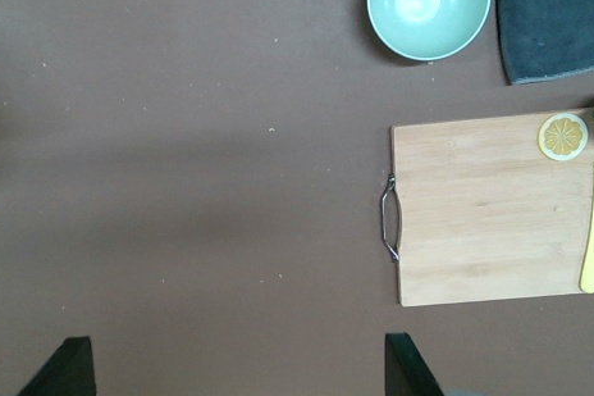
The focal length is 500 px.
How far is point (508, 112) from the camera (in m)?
0.60
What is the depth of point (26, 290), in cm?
66.1
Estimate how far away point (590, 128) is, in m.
0.60
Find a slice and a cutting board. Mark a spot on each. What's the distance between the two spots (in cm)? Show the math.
Slice: at (565, 133), depth ≈ 59.7 cm
Cutting board: at (496, 214), depth ≈ 62.1 cm
Gap across the image ≈ 12.5 cm
Depth gap = 62.1 - 59.7 = 2.4 cm
Straight-line distance = √(gap across the image² + depth gap²) = √(12.5² + 2.4²) = 12.7 cm
